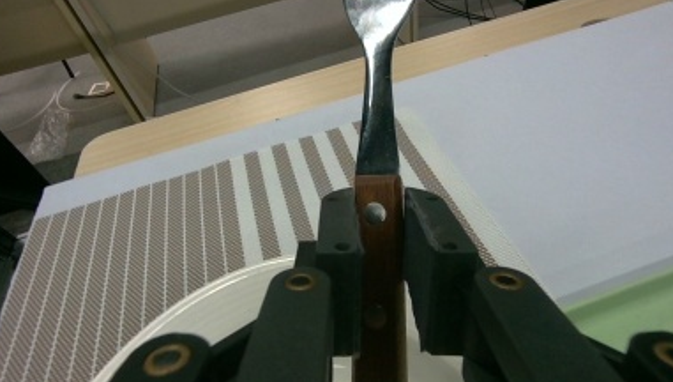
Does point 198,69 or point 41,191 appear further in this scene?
point 198,69

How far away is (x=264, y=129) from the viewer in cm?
32.7

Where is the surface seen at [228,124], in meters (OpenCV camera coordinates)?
(-0.105, -0.065, 0.379)

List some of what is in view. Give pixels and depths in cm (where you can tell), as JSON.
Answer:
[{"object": "plate", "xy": [212, 308], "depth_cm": 18.1}, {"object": "fork", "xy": [378, 115]}]

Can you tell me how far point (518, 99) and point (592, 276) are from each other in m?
0.171

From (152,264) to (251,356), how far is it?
221 millimetres

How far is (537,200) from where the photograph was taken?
246 millimetres

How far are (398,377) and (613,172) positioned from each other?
0.250 metres

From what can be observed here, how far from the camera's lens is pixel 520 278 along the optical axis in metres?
0.071

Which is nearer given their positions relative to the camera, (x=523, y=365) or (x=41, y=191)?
(x=523, y=365)

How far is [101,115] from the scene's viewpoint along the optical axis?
69.69 inches

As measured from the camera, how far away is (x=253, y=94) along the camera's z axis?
16.21 inches

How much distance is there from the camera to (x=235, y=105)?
402 millimetres

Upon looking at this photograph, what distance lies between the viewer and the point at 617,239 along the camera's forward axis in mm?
217

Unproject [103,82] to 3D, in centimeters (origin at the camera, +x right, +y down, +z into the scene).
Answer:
(-121.4, -56.6, 202.9)

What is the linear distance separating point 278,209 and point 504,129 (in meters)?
0.184

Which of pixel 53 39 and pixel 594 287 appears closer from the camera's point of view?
pixel 594 287

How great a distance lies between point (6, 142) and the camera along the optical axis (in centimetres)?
102.5
